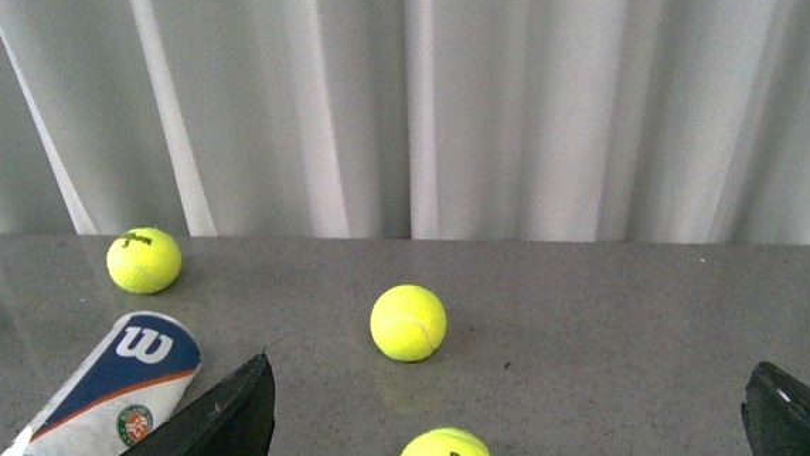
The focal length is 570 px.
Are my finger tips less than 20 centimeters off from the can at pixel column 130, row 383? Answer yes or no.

No.

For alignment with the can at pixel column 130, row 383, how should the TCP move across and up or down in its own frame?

24.3 centimeters left, then 21.9 centimeters down.

